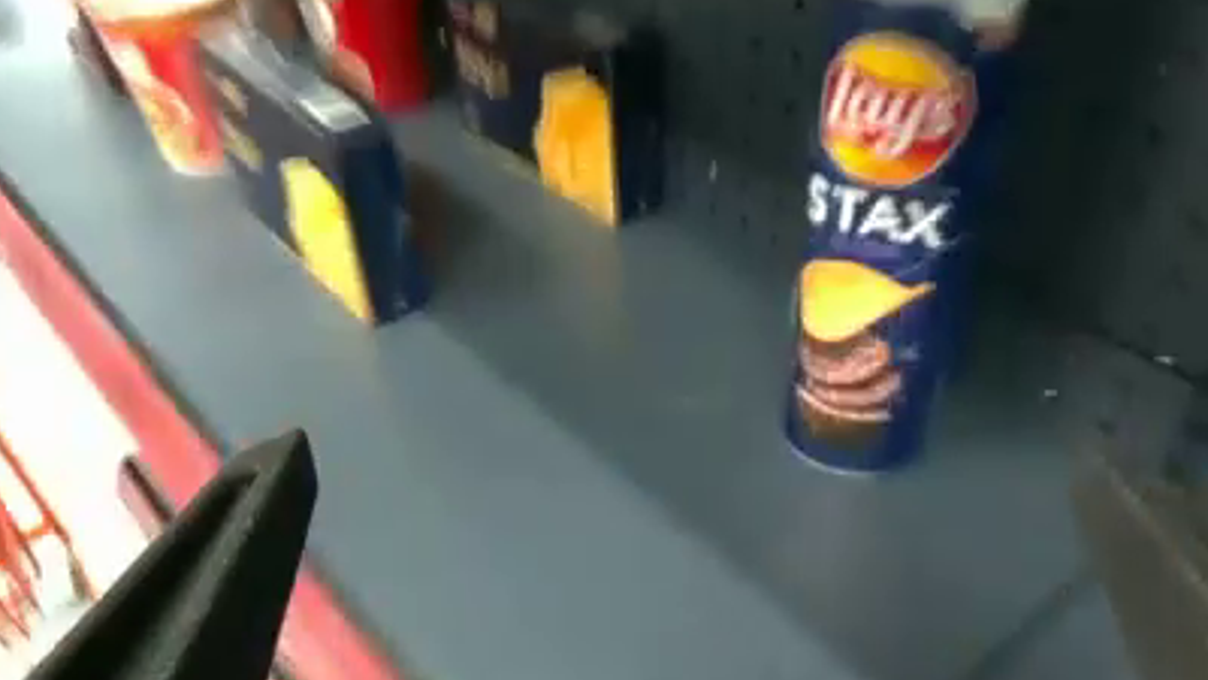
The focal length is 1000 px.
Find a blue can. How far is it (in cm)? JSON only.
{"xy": [913, 95], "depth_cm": 32.1}
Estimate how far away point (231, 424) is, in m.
0.478
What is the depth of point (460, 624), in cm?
39.3
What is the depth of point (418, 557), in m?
0.418
